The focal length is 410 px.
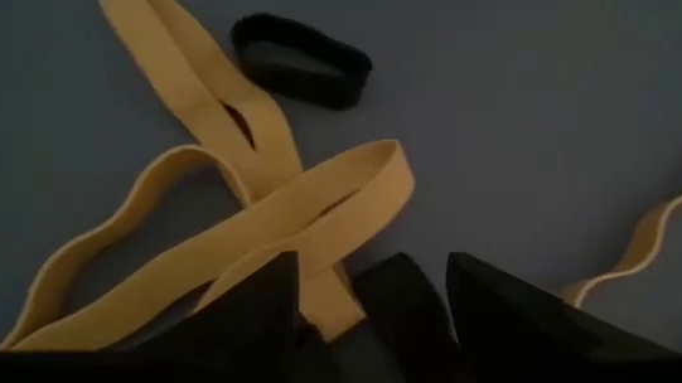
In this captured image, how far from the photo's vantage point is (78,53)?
6.51 inches

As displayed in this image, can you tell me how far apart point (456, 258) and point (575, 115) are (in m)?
0.123

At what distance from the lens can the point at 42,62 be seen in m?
0.162

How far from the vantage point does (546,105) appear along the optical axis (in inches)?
7.28

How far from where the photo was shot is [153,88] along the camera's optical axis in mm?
164

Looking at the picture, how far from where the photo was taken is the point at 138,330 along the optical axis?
13.0 cm

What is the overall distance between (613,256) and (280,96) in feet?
0.493

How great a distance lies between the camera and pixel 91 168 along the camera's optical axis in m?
0.151

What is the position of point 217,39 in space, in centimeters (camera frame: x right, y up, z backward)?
(-5.3, 6.5, -17.5)

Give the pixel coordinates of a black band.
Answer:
(401, 309)

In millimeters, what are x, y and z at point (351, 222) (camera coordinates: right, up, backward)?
(3, -10, -127)

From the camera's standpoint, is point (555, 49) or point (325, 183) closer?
point (325, 183)

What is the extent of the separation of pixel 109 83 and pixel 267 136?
0.069 m

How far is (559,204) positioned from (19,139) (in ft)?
0.697

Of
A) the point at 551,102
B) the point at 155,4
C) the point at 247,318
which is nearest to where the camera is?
the point at 247,318

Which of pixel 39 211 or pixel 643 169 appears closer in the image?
pixel 39 211

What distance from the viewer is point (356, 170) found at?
0.149 m

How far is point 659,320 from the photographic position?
158 millimetres
